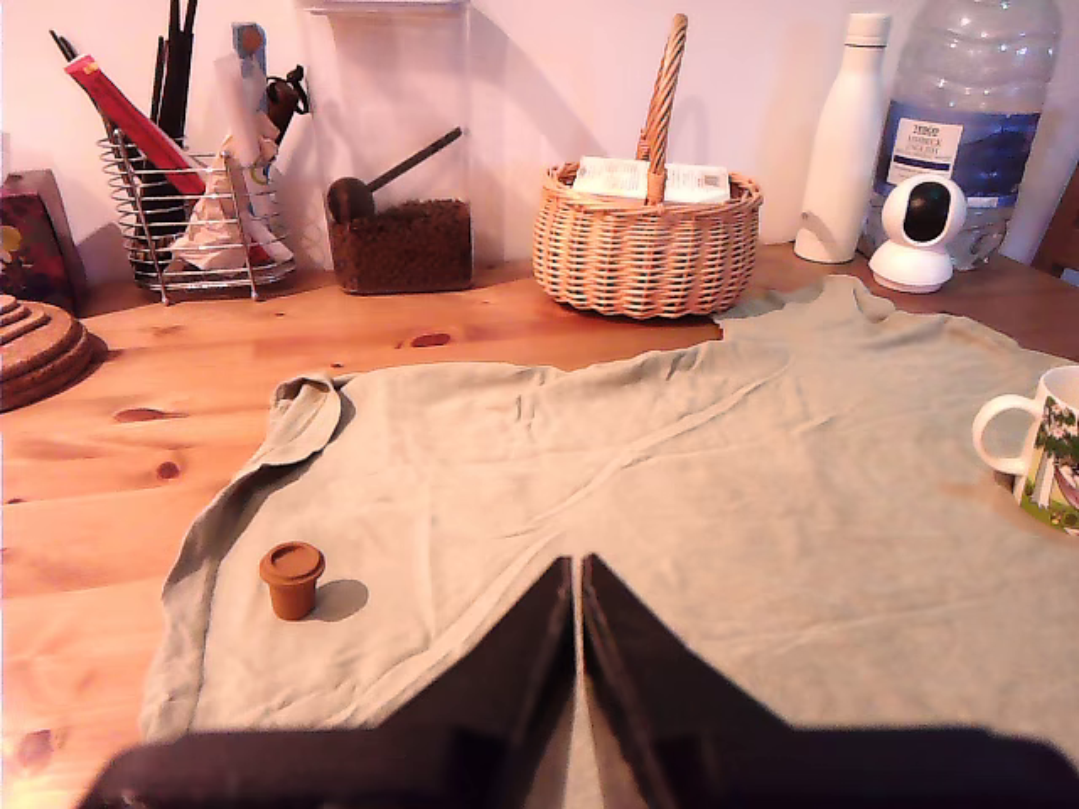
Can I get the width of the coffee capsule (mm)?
26 millimetres
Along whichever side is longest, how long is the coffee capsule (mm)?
39 millimetres
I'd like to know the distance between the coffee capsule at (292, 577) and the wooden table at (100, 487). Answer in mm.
194 millimetres
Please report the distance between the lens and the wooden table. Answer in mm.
482 millimetres
